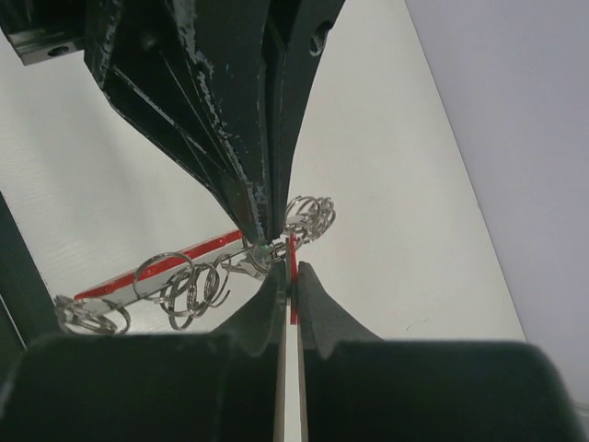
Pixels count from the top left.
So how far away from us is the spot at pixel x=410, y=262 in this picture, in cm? 59.7 centimeters
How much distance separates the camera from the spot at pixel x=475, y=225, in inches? 27.3 inches
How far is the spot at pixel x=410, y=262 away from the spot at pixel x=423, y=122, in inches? 10.3 inches
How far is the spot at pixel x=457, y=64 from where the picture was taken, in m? 0.643 meters
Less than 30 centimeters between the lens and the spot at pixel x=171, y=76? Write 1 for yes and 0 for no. 1
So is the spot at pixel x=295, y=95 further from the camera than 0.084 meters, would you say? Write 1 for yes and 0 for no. 1
